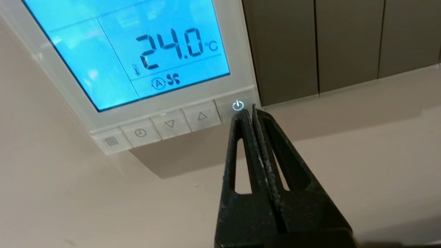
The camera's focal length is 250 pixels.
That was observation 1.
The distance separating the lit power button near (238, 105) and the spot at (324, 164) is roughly 94 mm.
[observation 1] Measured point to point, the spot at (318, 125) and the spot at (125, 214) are 151 mm apart.
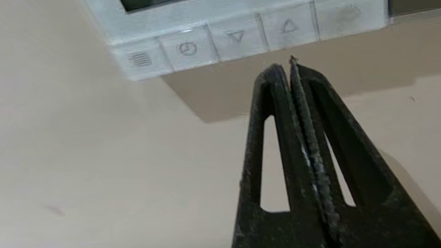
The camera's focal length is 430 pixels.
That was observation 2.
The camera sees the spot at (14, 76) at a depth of 164 mm.
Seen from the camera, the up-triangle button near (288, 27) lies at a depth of 124 mm.
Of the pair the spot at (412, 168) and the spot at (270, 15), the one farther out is the spot at (412, 168).
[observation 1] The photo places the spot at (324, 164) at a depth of 174 mm.
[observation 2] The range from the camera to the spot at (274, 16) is 122 mm.
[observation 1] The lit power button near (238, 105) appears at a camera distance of 117 mm.
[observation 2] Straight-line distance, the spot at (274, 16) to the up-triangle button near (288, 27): 6 mm.
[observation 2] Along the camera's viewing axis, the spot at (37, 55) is 156 mm out.
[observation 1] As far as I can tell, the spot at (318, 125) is 152 mm from the camera.
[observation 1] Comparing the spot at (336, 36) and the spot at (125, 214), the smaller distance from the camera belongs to the spot at (336, 36).
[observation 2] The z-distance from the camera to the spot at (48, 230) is 249 mm.
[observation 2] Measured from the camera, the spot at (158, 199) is 224 mm away.
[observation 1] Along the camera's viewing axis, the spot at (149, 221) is 191 mm out.
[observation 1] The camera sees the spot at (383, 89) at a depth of 142 mm.
